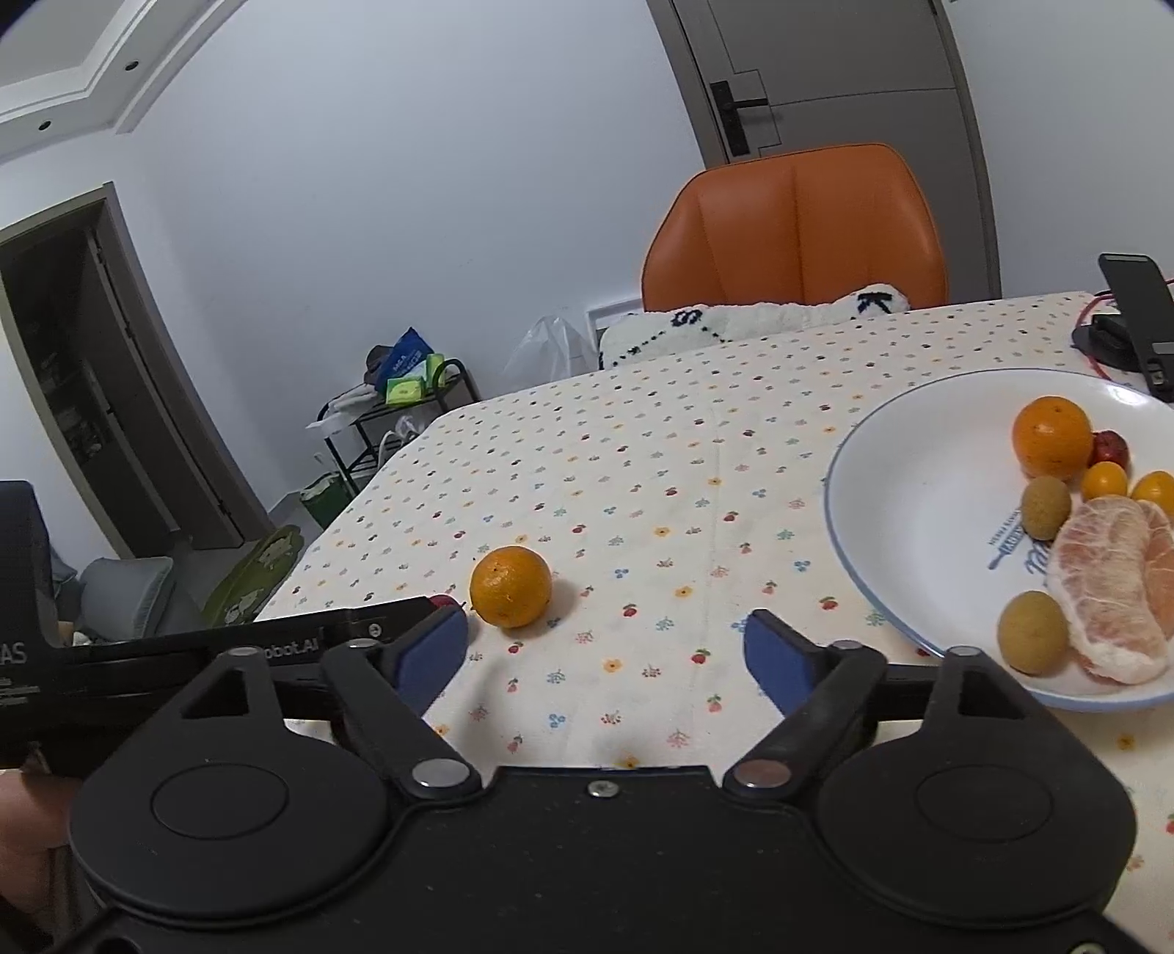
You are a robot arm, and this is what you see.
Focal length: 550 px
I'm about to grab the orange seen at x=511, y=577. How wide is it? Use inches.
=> 1.5 in
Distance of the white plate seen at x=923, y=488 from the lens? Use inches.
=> 8.9 in
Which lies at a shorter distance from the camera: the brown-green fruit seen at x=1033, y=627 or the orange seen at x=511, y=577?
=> the brown-green fruit
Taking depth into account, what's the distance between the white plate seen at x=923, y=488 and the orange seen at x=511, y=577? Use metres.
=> 0.196 m
